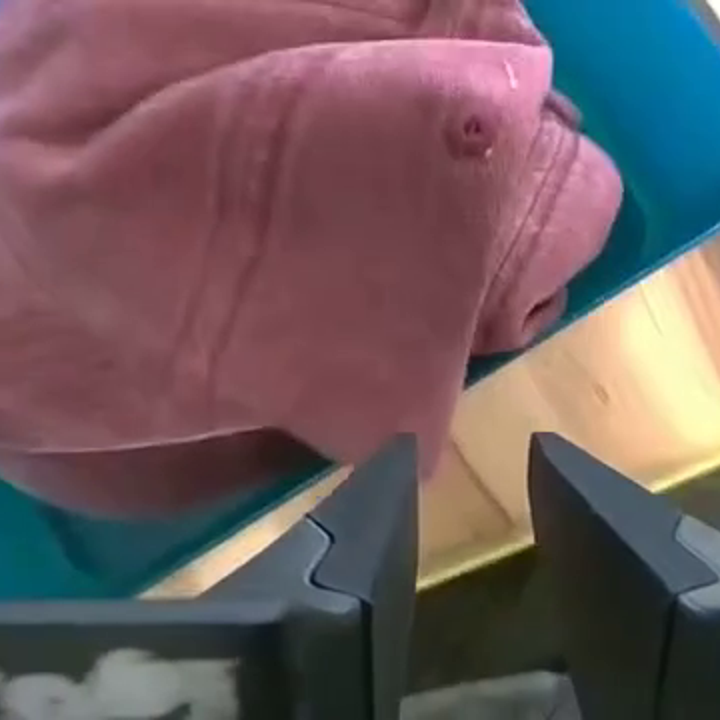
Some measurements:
**Question:** Is the maroon cap at column 219, row 241 leftward or rightward of the gripper?
**Answer:** left

**Question:** Is the maroon cap at column 219, row 241 beyond where the jaws end up after a 0.08 meters advance along their pointing direction? Yes or no?
**Answer:** no

